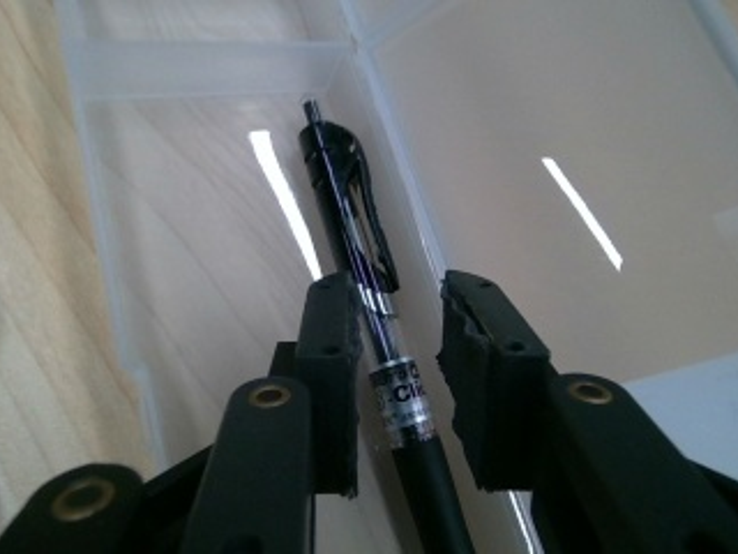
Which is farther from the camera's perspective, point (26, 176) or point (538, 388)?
point (26, 176)

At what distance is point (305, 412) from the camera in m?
0.064

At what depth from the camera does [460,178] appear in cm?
16.0

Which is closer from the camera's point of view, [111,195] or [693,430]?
[111,195]

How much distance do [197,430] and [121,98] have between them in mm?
88

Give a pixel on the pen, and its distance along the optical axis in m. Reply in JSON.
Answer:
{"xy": [365, 252], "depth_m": 0.129}

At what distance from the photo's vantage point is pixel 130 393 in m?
0.108

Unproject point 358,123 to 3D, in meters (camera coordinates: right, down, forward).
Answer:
(-0.003, -0.043, 0.141)

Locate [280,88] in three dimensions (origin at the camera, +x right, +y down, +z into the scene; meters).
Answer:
(-0.026, -0.055, 0.146)

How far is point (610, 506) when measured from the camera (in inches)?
1.97

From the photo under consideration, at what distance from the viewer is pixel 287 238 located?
0.133 m

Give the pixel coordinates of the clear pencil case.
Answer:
(674, 139)

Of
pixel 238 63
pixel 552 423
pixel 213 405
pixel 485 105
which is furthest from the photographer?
pixel 485 105

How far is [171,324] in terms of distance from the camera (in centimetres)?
11.5

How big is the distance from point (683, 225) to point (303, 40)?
15.4 centimetres

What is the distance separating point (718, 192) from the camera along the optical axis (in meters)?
0.206

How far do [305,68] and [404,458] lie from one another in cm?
10.9

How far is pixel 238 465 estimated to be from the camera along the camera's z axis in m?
0.055

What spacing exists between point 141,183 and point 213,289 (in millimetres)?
33
